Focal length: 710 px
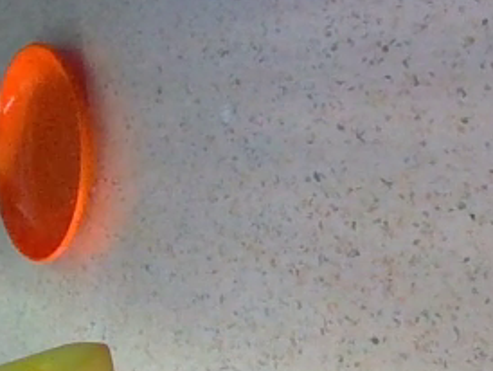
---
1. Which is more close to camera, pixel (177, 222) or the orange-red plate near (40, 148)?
Pixel (177, 222).
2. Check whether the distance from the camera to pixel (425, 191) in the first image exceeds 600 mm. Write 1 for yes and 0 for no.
0
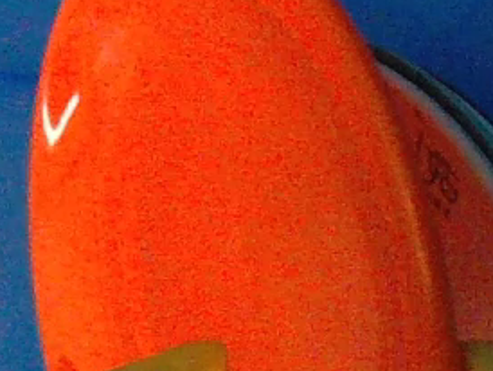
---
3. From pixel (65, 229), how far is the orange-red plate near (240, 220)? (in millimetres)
Around 58 mm.
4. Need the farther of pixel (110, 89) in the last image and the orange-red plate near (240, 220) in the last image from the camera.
Pixel (110, 89) in the last image.
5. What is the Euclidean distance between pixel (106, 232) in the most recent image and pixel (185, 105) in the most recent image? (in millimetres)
Around 43 mm.
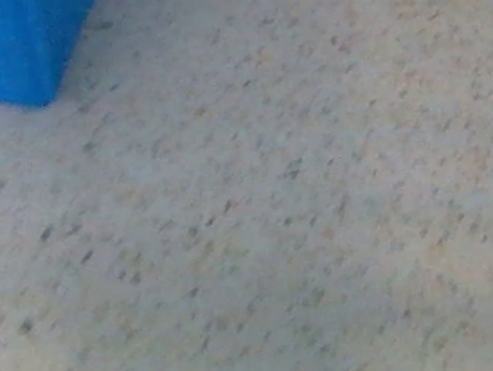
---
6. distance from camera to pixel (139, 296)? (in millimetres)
Around 233 mm.
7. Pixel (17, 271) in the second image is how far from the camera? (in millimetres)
Around 219 mm.
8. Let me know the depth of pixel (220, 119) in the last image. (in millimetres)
Around 272 mm.
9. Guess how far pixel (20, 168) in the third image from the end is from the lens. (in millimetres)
Around 545 mm.
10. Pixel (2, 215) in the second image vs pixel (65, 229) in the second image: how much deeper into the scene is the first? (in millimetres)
Around 40 mm.
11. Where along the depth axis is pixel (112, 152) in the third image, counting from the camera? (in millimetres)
Around 261 mm.
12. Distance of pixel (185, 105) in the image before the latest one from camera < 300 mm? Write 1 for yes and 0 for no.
1
